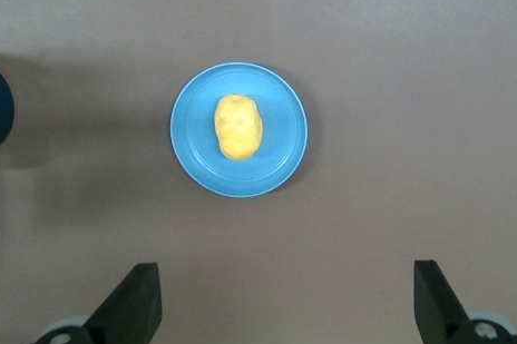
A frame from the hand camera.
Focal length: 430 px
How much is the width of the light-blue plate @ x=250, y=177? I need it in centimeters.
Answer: Best guess: 19.6 centimeters.
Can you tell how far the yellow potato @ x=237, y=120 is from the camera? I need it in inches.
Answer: Approximately 22.6 inches.
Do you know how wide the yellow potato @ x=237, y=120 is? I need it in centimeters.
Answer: About 6.3 centimeters, judging by the image.
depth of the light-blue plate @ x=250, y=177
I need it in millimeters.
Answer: Roughly 639 millimeters from the viewpoint.
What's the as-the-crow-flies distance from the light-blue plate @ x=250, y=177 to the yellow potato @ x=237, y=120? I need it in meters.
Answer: Best guess: 0.107 meters.
